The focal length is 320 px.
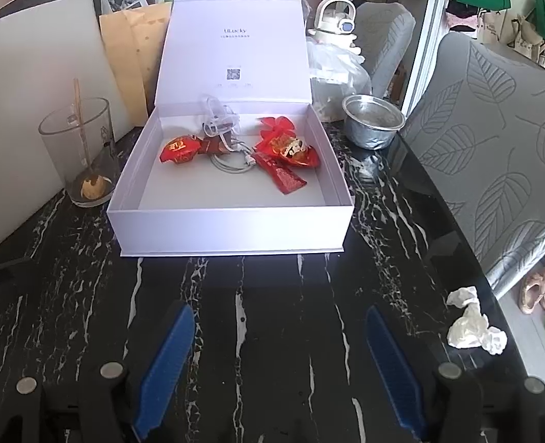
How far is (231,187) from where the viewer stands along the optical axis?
0.370 m

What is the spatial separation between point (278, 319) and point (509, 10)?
2598mm

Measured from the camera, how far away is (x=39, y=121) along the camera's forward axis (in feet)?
0.988

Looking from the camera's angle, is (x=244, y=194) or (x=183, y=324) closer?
(x=183, y=324)

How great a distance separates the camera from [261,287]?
0.278m

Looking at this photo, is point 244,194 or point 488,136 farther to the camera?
point 488,136

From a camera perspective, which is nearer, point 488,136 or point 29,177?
point 29,177

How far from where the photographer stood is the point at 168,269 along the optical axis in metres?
0.285

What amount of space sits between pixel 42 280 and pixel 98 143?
0.512 feet

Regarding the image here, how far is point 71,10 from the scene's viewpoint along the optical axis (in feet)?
0.965

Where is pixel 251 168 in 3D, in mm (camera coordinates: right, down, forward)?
(-27, -67, 396)

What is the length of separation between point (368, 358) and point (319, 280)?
86 mm

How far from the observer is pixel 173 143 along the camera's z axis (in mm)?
367

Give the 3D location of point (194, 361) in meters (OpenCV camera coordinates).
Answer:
(-0.062, 0.109, 0.224)

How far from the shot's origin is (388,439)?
7.18 inches

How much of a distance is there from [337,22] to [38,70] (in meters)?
0.560

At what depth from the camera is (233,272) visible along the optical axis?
11.34 inches

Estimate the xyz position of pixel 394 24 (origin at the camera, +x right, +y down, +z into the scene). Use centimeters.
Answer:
(26.8, -44.0, 56.5)

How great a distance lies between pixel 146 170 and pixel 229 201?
0.380 ft

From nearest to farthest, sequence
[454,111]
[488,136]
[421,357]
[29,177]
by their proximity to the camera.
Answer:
1. [421,357]
2. [29,177]
3. [488,136]
4. [454,111]

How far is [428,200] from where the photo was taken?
0.381 metres

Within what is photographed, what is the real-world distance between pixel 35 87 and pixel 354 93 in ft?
1.508

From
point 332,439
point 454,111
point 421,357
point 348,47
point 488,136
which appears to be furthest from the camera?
point 348,47
